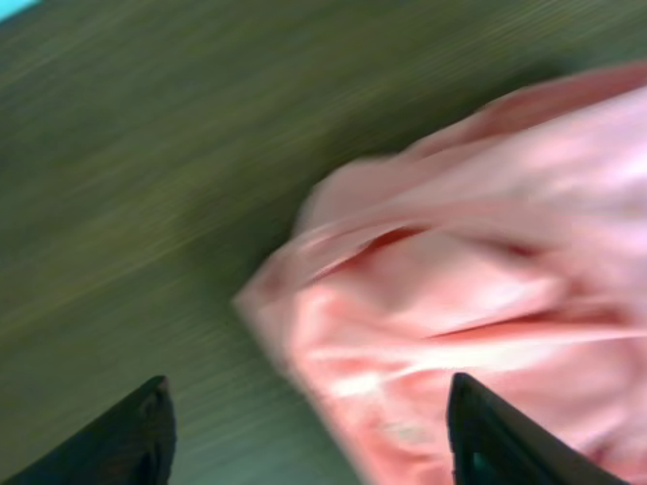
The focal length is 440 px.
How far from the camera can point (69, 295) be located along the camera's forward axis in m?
0.228

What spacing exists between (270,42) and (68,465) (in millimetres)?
211

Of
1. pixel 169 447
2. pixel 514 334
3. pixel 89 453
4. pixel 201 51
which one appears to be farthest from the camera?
pixel 201 51

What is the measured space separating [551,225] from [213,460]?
0.202m

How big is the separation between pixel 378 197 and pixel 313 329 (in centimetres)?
5.6

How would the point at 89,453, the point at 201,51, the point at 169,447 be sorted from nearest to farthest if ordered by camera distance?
the point at 89,453, the point at 169,447, the point at 201,51

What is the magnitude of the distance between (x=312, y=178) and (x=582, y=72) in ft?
0.484

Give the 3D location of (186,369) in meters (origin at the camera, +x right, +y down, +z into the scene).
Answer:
(-0.073, 0.068, 0.230)

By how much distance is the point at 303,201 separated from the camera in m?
0.226

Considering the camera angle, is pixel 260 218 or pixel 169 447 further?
pixel 260 218

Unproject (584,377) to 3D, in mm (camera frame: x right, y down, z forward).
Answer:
(97, 50, 164)

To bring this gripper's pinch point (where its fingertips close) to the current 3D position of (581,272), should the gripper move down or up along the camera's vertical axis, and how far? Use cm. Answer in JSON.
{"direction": "up", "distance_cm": 2.3}

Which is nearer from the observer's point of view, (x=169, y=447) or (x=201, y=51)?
(x=169, y=447)

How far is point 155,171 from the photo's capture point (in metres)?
0.225

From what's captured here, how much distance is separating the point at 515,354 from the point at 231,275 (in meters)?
0.138

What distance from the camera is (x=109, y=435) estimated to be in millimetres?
67

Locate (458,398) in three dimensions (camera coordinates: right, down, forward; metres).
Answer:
(0.028, 0.032, 0.089)

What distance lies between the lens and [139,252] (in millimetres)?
227

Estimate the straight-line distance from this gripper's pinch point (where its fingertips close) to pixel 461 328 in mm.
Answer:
77

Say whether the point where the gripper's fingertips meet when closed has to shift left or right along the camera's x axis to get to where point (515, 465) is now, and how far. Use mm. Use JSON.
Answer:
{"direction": "right", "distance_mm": 32}

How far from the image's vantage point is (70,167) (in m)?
0.225

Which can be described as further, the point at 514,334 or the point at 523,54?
the point at 523,54

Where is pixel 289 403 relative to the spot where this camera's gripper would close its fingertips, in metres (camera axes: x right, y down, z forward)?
(-0.015, 0.051, 0.136)

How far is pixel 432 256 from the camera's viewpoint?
153mm

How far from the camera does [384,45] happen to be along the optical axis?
22.2 centimetres

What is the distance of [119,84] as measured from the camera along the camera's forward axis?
22.3 centimetres

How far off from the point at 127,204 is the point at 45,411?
0.400ft
